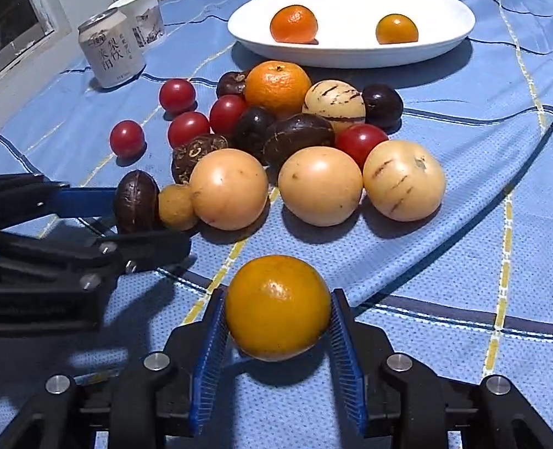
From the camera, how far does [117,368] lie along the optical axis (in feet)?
0.471

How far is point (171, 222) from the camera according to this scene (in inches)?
6.83

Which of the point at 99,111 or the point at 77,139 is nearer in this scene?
the point at 77,139

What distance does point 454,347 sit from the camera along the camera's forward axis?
4.77 inches

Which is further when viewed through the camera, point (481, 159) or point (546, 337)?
point (481, 159)

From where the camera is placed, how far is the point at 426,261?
149 mm

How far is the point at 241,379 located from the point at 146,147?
0.642 feet

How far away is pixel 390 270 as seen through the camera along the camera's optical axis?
0.455 feet

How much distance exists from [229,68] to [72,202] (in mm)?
203

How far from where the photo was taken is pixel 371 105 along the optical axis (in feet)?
0.644

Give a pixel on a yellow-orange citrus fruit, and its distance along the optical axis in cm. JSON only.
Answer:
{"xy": [278, 307], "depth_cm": 10.1}

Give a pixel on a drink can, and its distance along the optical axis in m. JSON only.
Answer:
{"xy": [111, 48], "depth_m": 0.310}

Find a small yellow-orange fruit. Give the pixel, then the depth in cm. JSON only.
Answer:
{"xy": [397, 29], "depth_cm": 23.1}

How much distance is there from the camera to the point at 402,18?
0.753 ft

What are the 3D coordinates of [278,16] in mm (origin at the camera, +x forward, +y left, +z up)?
(271, -2, 192)

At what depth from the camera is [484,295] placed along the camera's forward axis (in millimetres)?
131

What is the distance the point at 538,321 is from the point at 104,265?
185 mm

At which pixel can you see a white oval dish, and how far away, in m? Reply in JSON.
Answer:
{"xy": [442, 21], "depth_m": 0.283}

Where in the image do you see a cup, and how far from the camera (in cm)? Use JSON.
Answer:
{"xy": [138, 11], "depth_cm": 35.6}

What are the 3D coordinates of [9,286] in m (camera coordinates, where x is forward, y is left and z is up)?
(0.080, 0.084, -0.020)

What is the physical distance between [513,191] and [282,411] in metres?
0.168

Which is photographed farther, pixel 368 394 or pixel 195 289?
pixel 195 289
